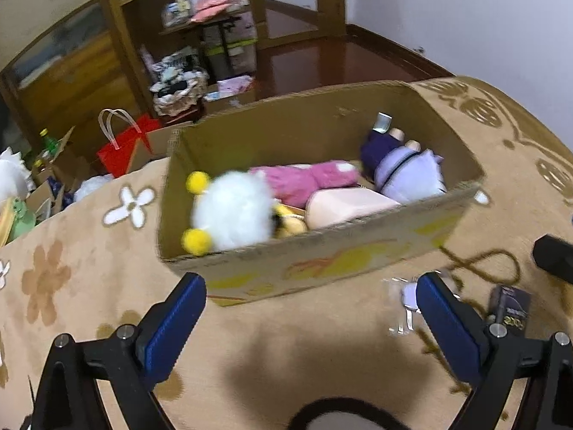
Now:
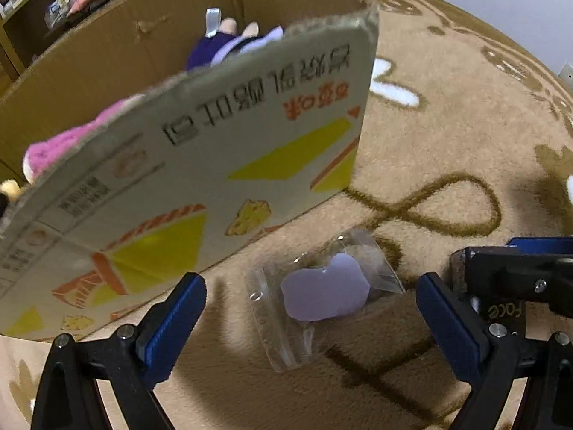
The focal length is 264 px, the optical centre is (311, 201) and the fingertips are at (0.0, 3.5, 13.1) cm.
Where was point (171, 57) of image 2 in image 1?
[350, 133]
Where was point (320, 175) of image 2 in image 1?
[436, 237]
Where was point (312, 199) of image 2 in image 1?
[426, 248]
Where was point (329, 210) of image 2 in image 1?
[430, 256]
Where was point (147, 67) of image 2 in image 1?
[334, 134]
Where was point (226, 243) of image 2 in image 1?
[381, 261]
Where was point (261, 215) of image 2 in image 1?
[404, 251]
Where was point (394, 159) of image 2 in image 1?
[467, 234]
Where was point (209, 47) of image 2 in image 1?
[382, 142]
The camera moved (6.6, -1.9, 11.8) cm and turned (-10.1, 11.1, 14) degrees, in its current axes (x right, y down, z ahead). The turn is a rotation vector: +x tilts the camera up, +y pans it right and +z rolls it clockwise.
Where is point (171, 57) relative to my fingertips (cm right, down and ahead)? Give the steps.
In image 1: (350, 133)
Lens distortion: too large to triangulate
Depth by eye ≈ 15.1 cm
Right of the camera ≈ -10.2 cm
Down from the camera ≈ -10.4 cm
From the fingertips = (right, down, depth) − fingertips = (-10.2, -10.4, 15.1) − (0.0, 3.5, 13.1) = (-10.2, -13.9, 2.0) cm
Between the fingers? no
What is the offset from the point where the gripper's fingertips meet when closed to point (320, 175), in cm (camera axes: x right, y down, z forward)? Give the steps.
In image 1: (436, 237)
Lens distortion: too large to triangulate
Depth by eye ≈ 12.2 cm
Right of the camera = (x − centre x) × depth / focal length = (320 − 311) × 12.2 / 264 = 0.4 cm
Down from the camera = (y − centre y) × depth / focal length = (175 − 201) × 12.2 / 264 = -1.2 cm
From the fingertips = (right, down, depth) − fingertips = (0.4, -1.2, 12.2) − (0.0, 3.5, 13.1) = (0.4, -4.7, -0.9) cm
Between the fingers? no
